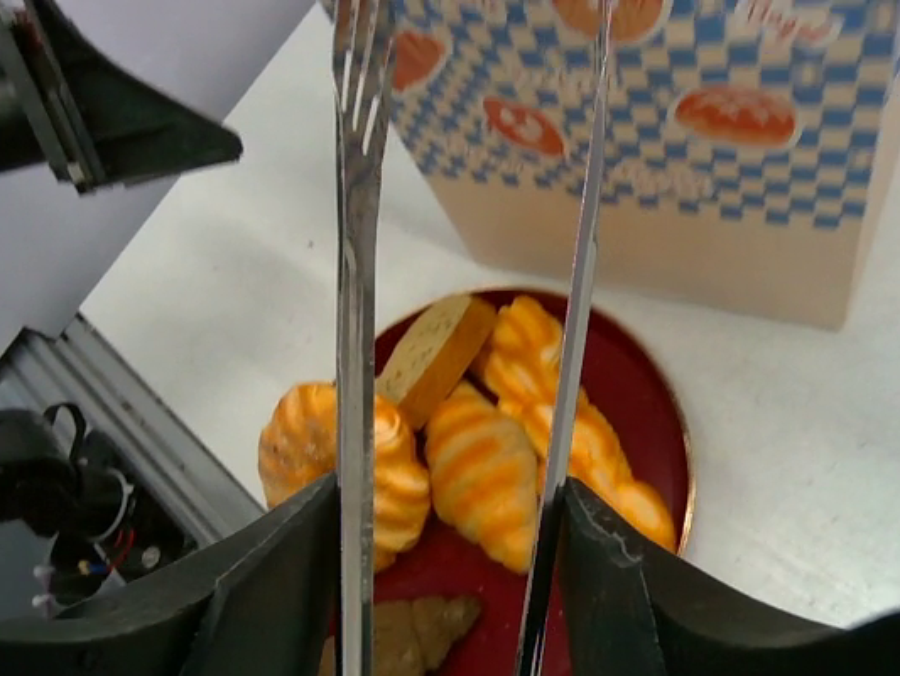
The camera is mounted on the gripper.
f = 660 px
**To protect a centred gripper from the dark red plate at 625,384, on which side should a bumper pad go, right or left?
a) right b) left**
a

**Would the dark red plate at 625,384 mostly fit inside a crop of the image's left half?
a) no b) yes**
a

